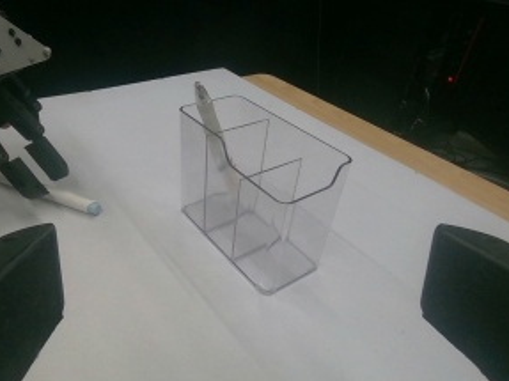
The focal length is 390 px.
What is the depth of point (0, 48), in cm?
27.0
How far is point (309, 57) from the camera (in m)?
1.50
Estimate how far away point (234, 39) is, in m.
1.25
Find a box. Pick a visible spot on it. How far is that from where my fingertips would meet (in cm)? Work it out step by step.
Where the fingertips would meet: at (230, 242), depth ≈ 11.2 cm
Box: at (265, 172), depth ≈ 27.3 cm
Forward = object depth − fingertip depth = 27.3 − 11.2 = 16.1 cm
Right of the fingertips ≈ 3.8 cm
Down from the fingertips ≈ -3.7 cm
Total distance = √(forward² + right² + down²) = √(16.1² + 3.8² + (-3.7)²) = 17.0 cm
